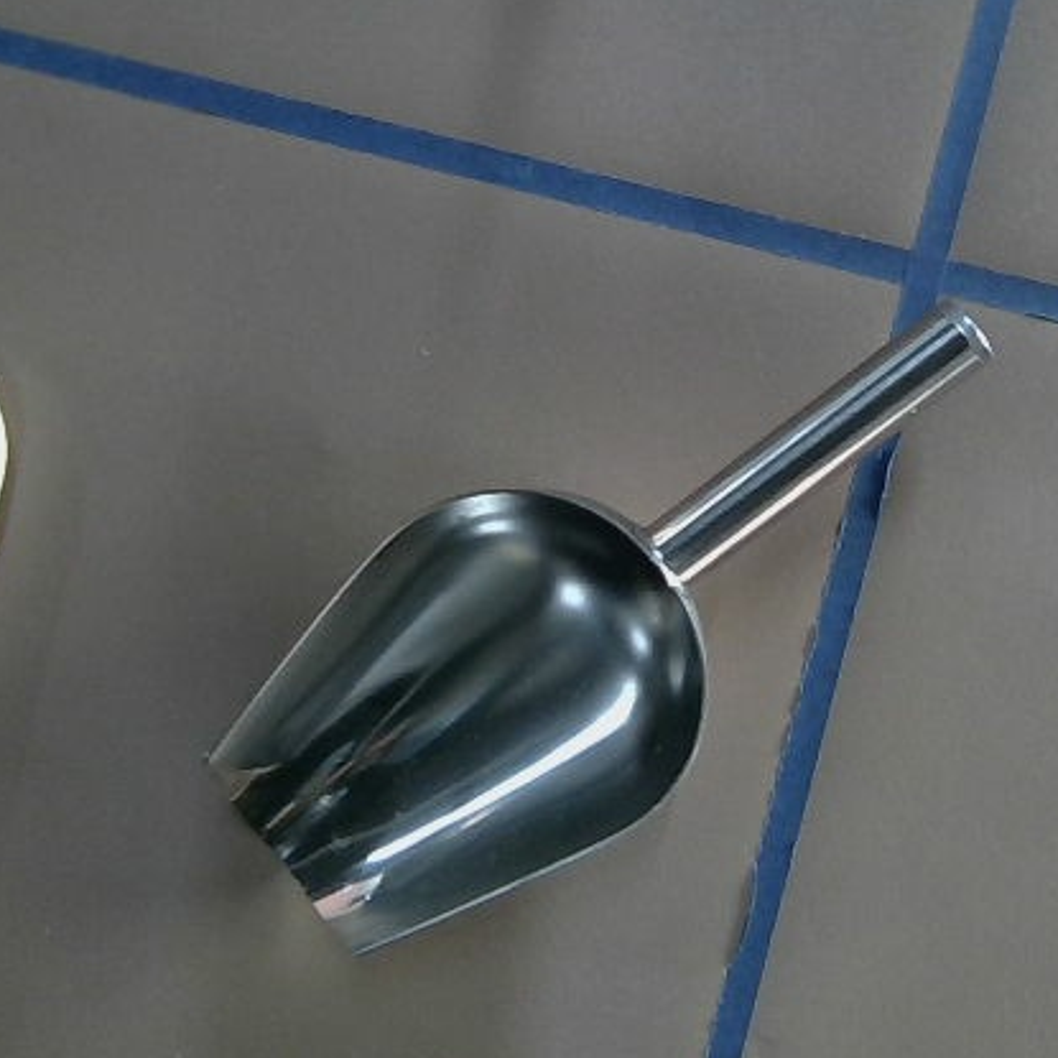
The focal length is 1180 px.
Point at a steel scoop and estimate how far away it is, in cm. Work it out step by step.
Location: (488, 707)
Edge pixels: (281, 853), (977, 331)
Size in pixels = √((977 - 281)² + (853 - 331)²) = 870 px
Real size ≈ 23.2 cm
Depth = focal length × real size / size in pixels = 1180 × 23.2 / 870 = 31.5 cm
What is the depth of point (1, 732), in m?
0.345
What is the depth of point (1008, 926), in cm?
34.0
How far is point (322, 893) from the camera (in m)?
0.330
